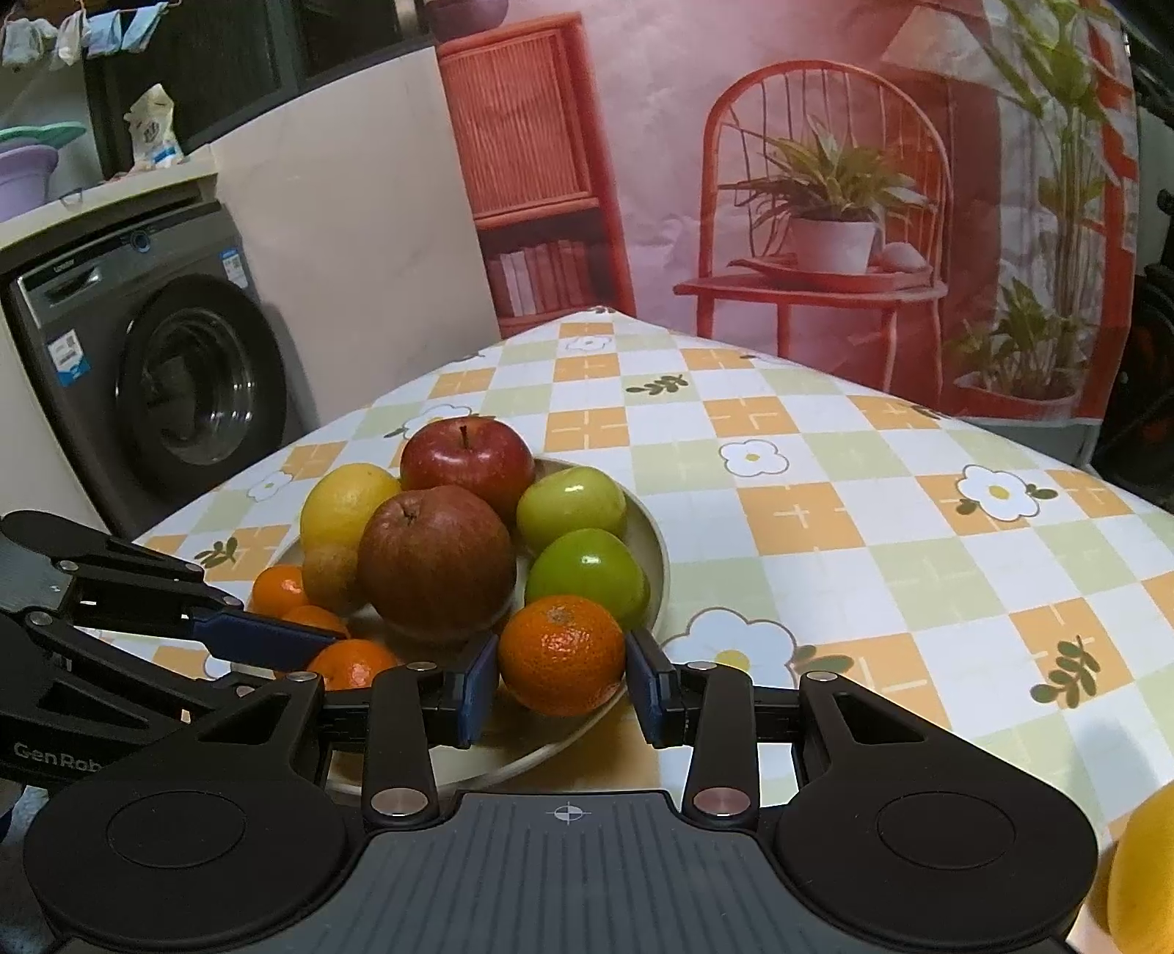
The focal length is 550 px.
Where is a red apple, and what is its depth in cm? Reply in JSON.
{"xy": [438, 564], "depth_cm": 19.5}
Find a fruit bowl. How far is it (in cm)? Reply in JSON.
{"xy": [511, 726], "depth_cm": 18.5}
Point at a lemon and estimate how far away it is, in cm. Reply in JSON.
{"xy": [336, 511], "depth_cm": 23.7}
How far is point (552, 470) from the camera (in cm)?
28.2
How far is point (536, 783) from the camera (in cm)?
17.3
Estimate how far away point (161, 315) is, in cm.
77.3
